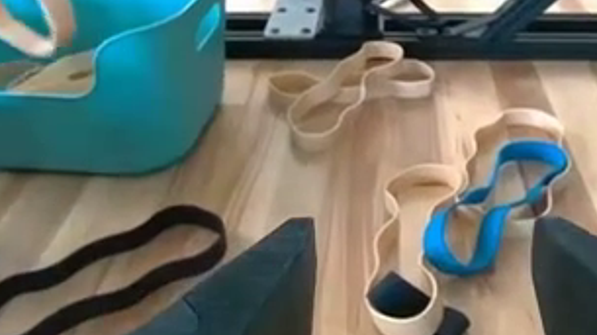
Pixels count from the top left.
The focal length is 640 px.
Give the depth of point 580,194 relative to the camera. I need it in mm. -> 421 millimeters
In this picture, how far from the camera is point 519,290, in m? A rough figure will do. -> 0.36 meters
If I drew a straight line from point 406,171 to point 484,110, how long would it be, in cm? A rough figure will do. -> 13 centimeters
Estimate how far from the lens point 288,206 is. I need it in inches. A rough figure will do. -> 17 inches
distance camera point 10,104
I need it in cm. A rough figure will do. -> 44 centimeters
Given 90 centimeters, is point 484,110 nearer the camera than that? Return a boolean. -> true
